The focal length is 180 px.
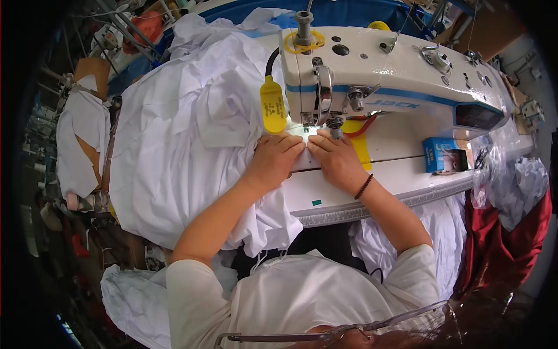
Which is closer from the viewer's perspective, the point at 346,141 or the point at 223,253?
the point at 346,141

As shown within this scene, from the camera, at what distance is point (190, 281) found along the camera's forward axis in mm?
204

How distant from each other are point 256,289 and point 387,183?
1.055ft

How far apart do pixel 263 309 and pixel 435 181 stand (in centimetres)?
44.5

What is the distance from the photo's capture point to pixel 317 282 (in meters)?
0.262

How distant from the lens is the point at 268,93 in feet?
0.633

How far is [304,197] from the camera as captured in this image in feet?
1.154

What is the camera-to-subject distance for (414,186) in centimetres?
33.2

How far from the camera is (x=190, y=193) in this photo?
1.133 feet

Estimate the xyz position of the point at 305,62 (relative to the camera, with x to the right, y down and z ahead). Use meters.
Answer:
(0.013, -0.104, 0.146)

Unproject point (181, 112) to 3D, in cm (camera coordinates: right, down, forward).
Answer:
(-24.9, -13.5, 33.0)

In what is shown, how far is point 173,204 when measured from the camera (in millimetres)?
347

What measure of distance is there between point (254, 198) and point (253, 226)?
52mm

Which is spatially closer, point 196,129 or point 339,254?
point 196,129

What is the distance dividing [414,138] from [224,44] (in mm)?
534

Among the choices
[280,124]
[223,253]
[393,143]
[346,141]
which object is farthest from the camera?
[223,253]

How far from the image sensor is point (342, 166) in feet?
0.982

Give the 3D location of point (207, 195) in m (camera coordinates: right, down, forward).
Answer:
(-0.185, 0.050, 0.359)

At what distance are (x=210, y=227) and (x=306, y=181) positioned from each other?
20.6 centimetres

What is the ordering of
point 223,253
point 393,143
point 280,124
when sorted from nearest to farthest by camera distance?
point 280,124 → point 393,143 → point 223,253

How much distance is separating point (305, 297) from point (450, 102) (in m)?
0.349

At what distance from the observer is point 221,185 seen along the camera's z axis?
34.8 cm
